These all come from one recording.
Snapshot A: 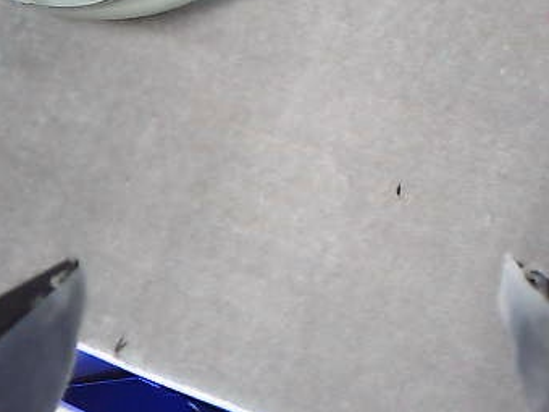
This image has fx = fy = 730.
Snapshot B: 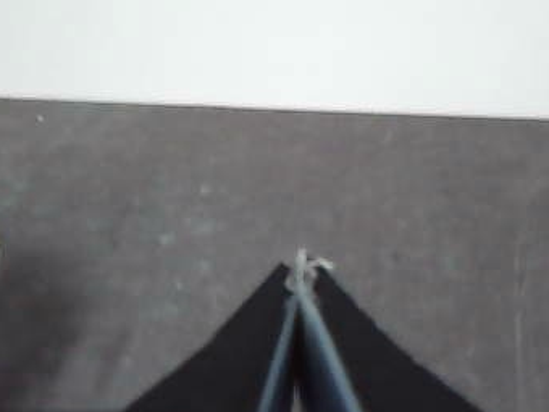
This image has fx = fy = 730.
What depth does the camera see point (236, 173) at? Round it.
69 cm
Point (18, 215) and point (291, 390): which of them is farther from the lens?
point (18, 215)
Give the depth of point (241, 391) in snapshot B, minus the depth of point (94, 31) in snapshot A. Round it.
-35 cm
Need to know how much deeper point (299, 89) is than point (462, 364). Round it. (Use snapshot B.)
33 cm
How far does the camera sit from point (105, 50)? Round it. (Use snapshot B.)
81 cm
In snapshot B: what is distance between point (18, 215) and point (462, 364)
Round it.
38 cm
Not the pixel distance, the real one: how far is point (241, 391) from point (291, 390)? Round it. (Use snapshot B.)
4 cm
